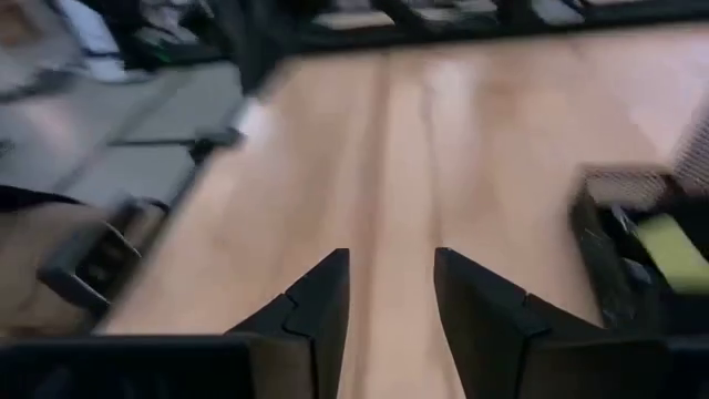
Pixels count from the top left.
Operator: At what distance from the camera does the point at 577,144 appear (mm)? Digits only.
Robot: 326
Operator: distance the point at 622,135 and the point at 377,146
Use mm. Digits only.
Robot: 228
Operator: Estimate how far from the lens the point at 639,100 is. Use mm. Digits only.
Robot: 365
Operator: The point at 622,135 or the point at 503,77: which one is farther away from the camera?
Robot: point at 503,77
